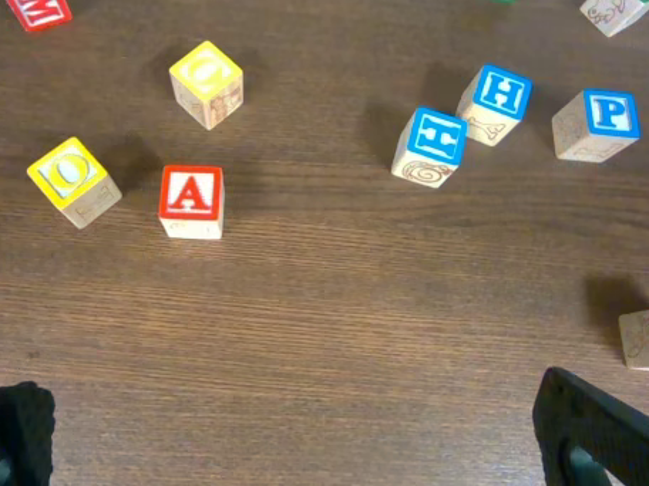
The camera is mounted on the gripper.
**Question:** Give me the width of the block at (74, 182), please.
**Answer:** Somewhere near 4 centimetres.

